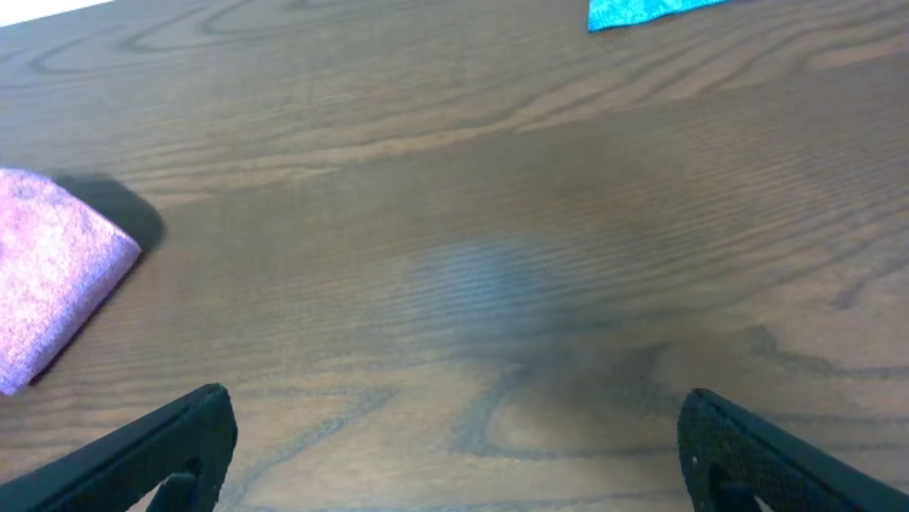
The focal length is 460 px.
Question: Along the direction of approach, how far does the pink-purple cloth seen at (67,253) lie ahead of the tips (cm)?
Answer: 21.0cm.

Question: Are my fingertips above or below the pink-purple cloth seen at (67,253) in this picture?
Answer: Below.

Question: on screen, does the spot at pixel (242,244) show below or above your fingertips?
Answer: Above.

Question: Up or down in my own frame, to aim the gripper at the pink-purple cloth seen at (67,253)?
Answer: Down.

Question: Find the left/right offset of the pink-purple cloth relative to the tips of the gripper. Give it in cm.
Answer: Left by 26.3cm.

